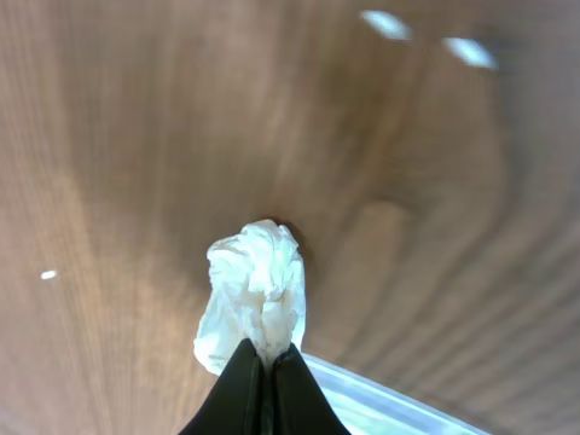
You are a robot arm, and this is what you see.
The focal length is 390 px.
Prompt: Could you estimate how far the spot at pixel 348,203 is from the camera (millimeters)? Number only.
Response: 98

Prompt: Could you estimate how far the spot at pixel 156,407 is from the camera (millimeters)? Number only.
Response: 238

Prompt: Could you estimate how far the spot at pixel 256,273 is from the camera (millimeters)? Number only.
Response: 103

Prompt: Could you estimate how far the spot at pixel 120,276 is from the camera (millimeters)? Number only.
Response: 160

